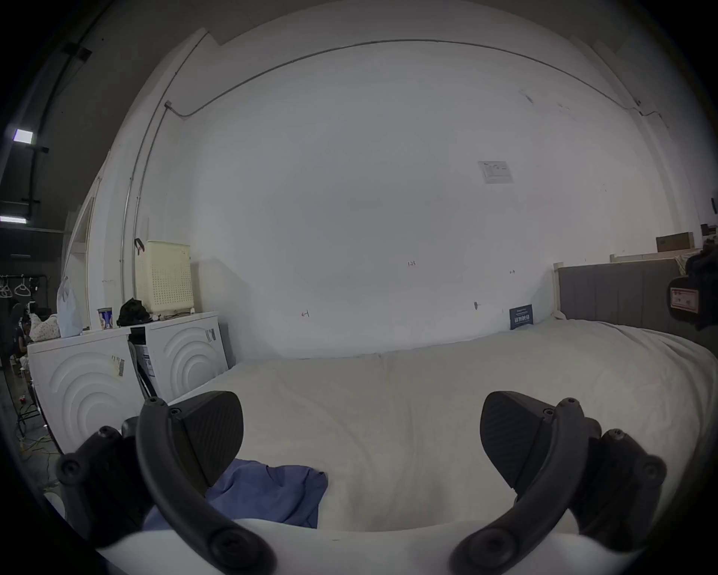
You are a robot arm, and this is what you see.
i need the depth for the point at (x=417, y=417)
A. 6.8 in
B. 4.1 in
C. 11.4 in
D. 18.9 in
D
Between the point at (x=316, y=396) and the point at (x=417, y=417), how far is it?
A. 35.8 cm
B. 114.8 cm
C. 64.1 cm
A
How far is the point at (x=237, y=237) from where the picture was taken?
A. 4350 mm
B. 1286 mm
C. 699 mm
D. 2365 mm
B
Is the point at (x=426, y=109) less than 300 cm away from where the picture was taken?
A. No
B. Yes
B
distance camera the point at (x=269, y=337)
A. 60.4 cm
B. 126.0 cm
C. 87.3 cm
B
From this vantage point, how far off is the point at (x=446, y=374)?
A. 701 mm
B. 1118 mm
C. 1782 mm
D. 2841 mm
A
